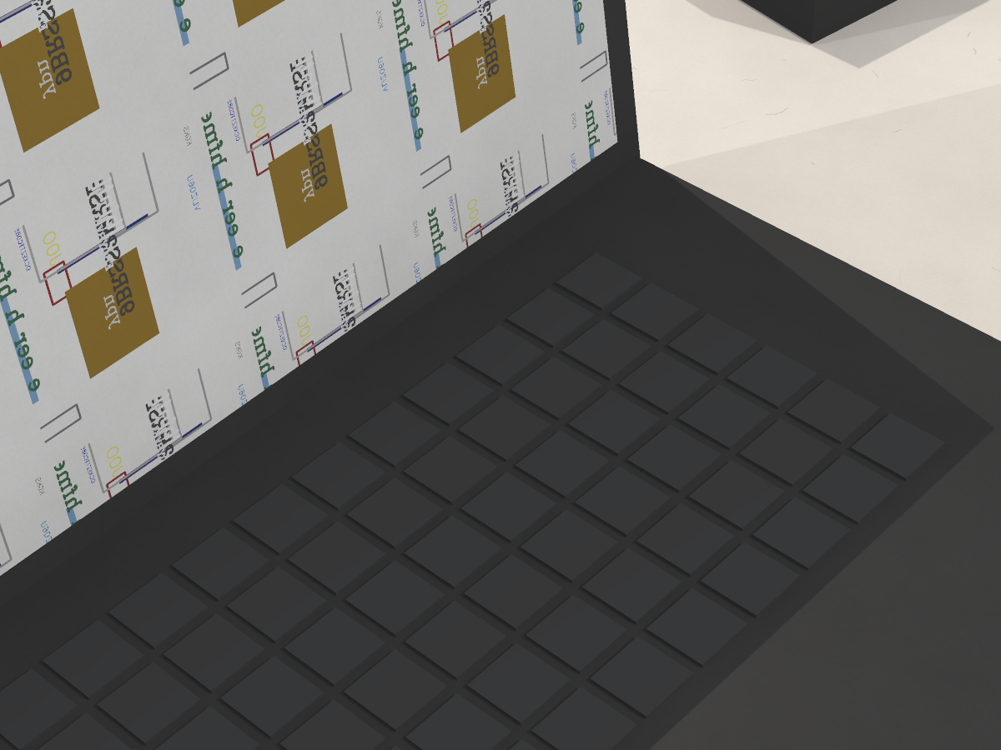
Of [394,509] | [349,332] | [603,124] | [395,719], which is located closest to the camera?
[395,719]

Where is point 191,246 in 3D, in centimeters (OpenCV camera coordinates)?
(-7.1, -3.0, 51.9)

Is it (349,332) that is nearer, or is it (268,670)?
(268,670)

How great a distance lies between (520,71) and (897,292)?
0.113 meters

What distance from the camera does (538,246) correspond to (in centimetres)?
60.5

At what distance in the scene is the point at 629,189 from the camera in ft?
2.040

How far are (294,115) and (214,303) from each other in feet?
0.157

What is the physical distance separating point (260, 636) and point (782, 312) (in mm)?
165

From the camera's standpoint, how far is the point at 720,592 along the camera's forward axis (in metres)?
0.510

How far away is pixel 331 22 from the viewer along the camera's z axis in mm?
526

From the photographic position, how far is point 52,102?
474mm

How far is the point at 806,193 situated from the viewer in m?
0.637

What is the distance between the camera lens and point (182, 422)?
537 millimetres

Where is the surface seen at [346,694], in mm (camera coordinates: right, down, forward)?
(-33, 70, 493)

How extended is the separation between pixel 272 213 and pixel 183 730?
0.410ft

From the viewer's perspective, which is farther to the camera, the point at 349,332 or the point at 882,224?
the point at 882,224

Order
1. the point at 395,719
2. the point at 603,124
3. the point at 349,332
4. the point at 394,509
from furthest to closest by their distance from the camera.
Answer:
the point at 603,124 > the point at 349,332 > the point at 394,509 > the point at 395,719

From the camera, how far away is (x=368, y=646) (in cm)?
50.2

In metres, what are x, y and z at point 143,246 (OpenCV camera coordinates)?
(-0.080, -0.029, 0.508)

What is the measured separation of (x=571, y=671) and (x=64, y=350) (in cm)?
13.3

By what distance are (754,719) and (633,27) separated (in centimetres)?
28.3

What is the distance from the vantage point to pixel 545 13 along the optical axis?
58.1 cm

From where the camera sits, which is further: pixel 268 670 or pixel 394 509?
pixel 394 509
